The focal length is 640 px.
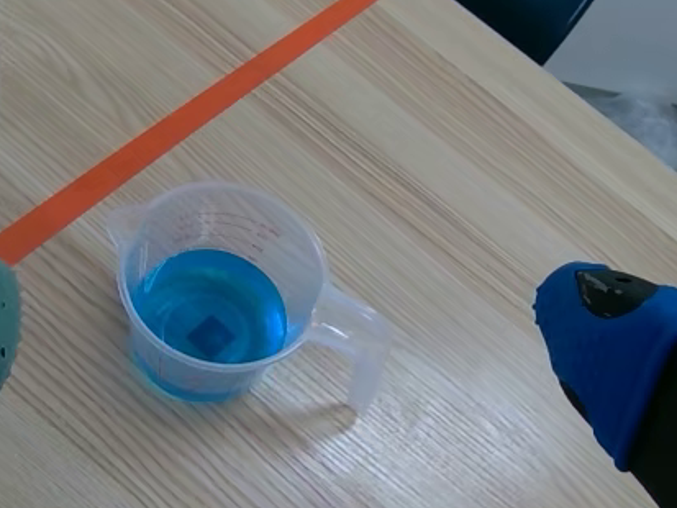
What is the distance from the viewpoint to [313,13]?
0.508 meters

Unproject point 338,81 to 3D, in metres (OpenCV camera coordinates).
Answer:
(0.000, -0.129, 0.482)

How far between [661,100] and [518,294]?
1533 mm

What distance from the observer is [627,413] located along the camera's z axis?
0.323 feet

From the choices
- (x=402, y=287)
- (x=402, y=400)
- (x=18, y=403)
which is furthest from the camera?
(x=402, y=287)

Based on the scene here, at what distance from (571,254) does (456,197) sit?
9.6 cm

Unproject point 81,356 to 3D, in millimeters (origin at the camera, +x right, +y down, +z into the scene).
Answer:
(-134, 53, 331)

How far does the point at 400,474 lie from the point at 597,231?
10.02 inches

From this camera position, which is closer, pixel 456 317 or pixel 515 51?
pixel 456 317

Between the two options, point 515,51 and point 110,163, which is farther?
point 515,51

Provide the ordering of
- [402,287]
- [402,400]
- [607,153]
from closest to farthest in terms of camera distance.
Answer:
[402,400] < [402,287] < [607,153]

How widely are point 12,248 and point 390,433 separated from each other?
0.233 metres

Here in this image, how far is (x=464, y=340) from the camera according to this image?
16.03 inches

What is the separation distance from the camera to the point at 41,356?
325 millimetres

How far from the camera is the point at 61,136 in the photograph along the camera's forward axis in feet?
1.275

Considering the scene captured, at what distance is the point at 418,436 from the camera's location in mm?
367

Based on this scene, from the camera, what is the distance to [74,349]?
33.2 centimetres

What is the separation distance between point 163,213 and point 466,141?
0.893 feet

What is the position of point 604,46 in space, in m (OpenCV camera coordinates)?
(0.633, -0.494, 1.526)

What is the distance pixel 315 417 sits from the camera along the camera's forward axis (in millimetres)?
354

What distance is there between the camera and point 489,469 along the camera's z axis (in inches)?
14.58

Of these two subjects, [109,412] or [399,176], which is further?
[399,176]

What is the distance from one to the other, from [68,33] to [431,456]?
357mm
